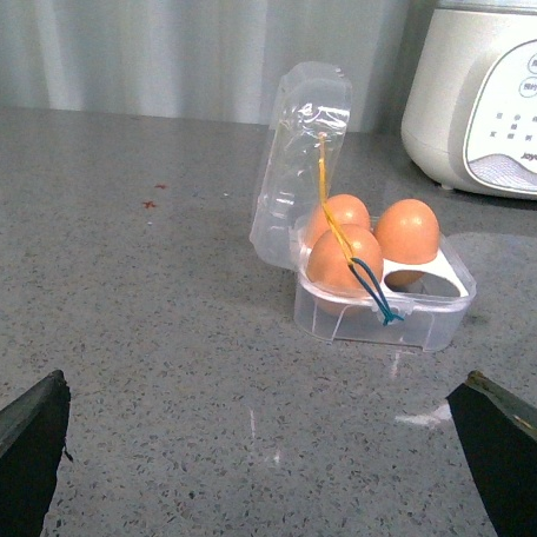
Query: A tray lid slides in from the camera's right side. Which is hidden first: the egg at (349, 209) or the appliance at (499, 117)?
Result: The appliance.
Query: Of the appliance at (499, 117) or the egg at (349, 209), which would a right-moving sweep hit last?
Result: The appliance.
